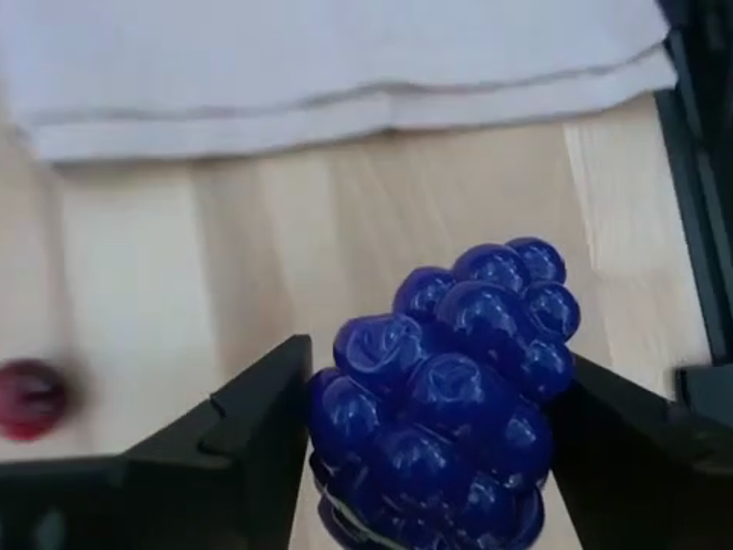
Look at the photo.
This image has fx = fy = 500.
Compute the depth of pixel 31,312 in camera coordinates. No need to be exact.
0.15 m
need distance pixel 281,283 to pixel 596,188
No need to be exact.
0.12 m
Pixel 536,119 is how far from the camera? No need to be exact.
0.18 m
